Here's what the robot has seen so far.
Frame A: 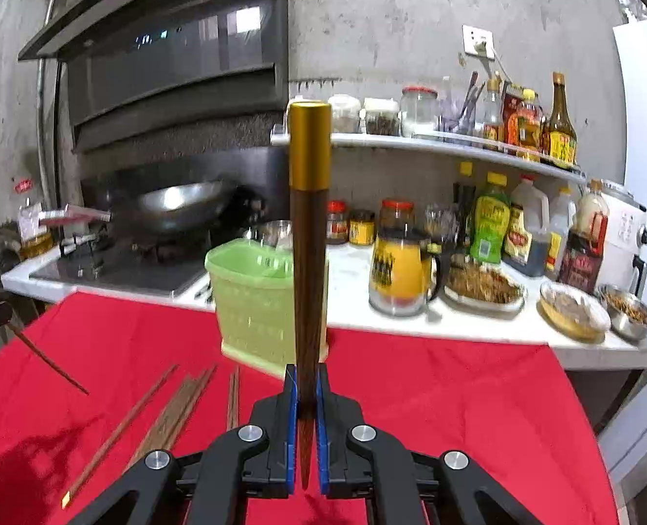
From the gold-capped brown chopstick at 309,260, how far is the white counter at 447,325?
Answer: about 46.1cm
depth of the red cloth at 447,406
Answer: about 29.8cm
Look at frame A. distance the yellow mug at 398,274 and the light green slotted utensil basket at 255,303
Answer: about 22.6cm
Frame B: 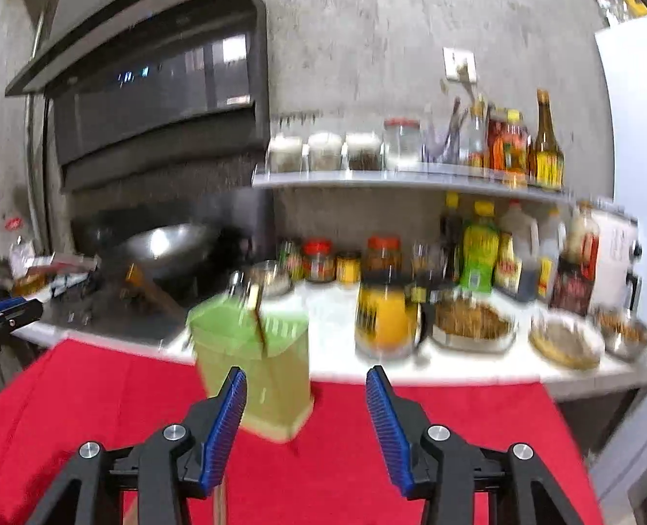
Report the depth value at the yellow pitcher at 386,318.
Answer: about 43.0cm
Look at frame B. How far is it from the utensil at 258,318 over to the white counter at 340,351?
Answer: about 30.2cm
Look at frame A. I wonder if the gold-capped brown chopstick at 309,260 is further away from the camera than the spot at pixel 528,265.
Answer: no
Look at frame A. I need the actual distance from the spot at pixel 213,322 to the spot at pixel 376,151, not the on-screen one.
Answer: about 58.3cm
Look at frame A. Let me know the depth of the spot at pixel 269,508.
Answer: about 18.8cm
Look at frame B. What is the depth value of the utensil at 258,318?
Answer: about 23.8cm
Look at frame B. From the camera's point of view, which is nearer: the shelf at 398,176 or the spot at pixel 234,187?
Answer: the shelf at 398,176
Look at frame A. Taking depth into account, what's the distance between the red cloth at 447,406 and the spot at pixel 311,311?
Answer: about 31.3cm
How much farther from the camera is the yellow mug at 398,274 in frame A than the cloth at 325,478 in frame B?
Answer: 18.5cm
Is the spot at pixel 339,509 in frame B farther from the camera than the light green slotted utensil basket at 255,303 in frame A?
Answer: no
